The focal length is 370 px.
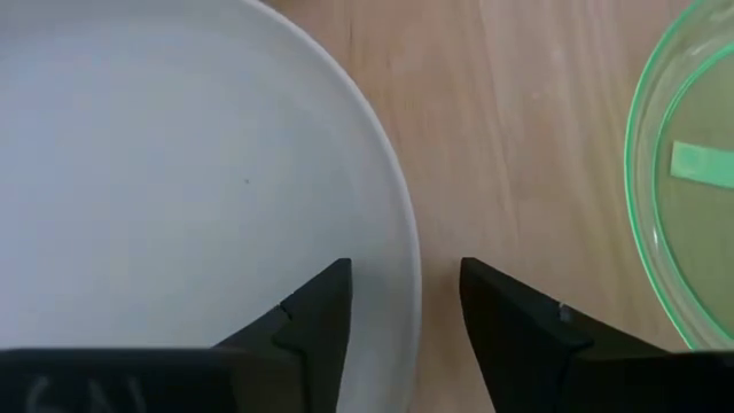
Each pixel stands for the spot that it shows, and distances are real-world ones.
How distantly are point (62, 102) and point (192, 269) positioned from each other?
70 millimetres

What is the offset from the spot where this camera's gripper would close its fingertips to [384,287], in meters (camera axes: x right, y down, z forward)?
(-0.006, 0.005, 0.001)

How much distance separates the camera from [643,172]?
116mm

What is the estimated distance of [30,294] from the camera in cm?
11.3

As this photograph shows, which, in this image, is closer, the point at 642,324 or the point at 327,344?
the point at 327,344

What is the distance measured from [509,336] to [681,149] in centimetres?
9.3

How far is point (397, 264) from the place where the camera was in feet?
0.363

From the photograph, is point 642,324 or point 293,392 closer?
point 293,392

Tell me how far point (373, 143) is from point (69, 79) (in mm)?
101

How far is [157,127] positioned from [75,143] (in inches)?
1.07

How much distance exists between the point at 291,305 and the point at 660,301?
10.9 cm

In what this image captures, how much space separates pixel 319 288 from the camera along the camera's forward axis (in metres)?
0.083

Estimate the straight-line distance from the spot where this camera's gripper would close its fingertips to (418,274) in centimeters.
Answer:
0.4

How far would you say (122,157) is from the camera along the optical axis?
11.8 cm

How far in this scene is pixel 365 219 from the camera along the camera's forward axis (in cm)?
11.4

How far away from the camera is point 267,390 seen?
1.72 inches

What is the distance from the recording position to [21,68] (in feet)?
0.390

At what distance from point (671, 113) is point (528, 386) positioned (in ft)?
0.347

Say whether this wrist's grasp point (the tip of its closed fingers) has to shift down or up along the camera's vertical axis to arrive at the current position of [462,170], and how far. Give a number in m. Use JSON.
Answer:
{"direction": "up", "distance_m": 0.031}

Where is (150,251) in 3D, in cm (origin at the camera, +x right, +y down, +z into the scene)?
(-6.8, 1.3, 11.5)

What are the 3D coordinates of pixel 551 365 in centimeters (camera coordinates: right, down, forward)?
(3.1, 2.6, 6.2)

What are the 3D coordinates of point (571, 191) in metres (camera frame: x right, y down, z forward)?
(0.064, -0.006, 0.116)

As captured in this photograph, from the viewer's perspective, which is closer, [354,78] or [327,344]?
[327,344]

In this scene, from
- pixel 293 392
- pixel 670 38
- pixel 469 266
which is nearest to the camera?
pixel 293 392

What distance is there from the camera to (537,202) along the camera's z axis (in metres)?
0.115

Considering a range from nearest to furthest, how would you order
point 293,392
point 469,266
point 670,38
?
point 293,392 → point 469,266 → point 670,38

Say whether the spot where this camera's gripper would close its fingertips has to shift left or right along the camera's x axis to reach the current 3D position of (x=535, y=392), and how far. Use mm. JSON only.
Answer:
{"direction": "right", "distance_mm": 20}
